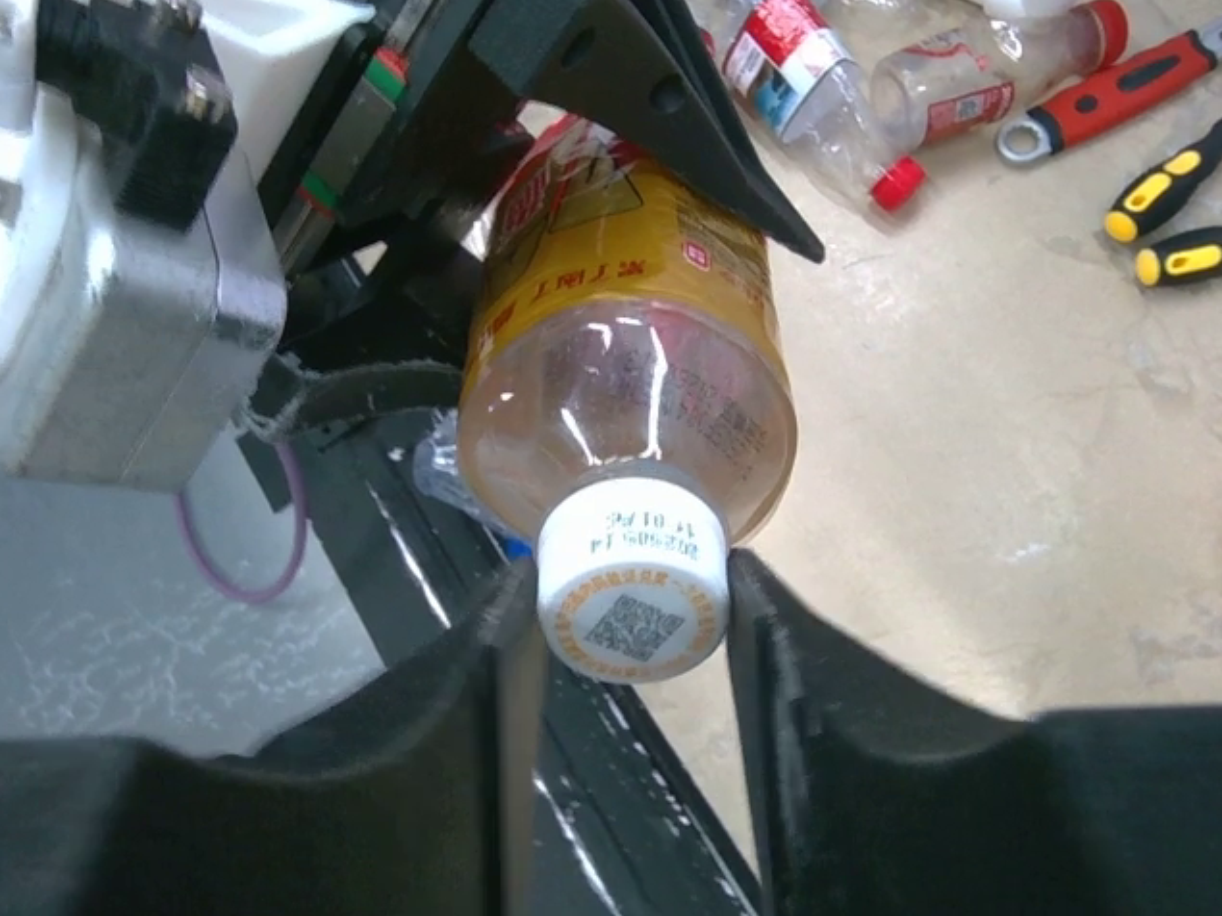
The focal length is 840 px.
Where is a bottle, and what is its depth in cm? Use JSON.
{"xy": [628, 412], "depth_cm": 14.1}
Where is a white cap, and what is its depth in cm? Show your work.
Position in the image: (634, 535)
Endpoints: (539, 580), (726, 580)
Size in pixels = 726 - 539 = 187 px
Real size ≈ 2.8 cm
Distance = focal length · real size / size in pixels = 840 · 2.8 / 187 = 12.6 cm
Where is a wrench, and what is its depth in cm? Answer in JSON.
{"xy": [1126, 89], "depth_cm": 50.9}
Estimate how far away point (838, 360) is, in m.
0.522
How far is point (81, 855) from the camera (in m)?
0.031
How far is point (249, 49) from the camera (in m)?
0.130
